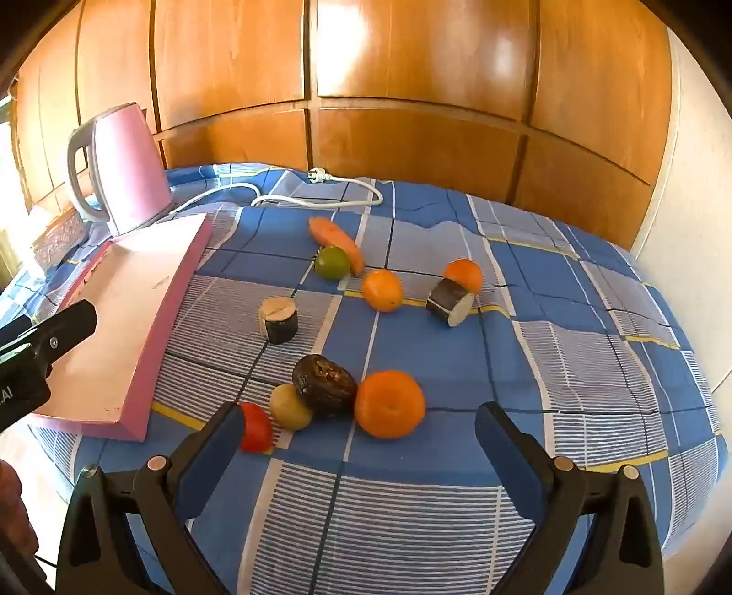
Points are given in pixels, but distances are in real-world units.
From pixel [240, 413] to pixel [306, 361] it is 6.4 cm.
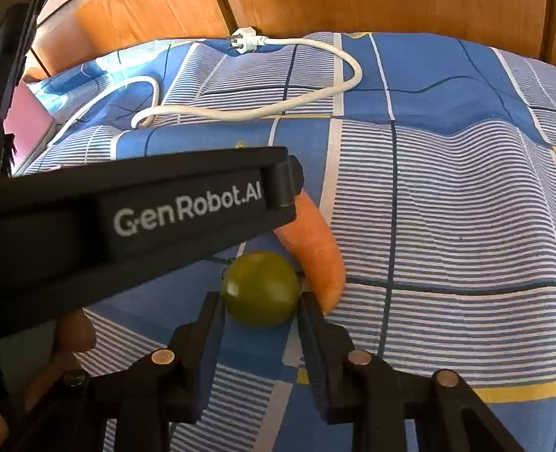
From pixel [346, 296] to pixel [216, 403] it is 7.5 cm.
